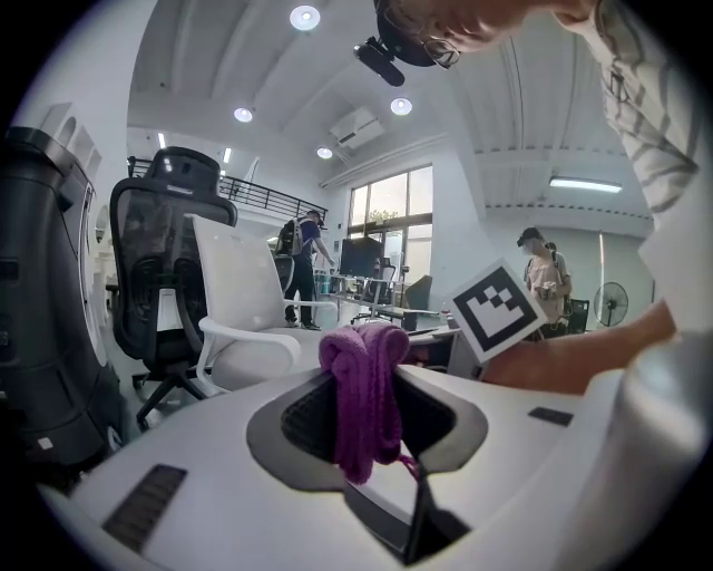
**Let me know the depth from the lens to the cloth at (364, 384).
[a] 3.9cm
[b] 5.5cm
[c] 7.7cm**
[c] 7.7cm

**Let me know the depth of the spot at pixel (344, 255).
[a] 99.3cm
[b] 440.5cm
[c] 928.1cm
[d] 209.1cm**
[d] 209.1cm

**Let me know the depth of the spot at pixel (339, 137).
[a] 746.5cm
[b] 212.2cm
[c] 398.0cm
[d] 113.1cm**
[c] 398.0cm

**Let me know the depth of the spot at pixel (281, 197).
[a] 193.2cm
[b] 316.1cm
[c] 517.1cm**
[c] 517.1cm

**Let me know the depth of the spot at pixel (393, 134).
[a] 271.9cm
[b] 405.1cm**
[b] 405.1cm

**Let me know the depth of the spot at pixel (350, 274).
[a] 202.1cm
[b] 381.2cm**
[a] 202.1cm

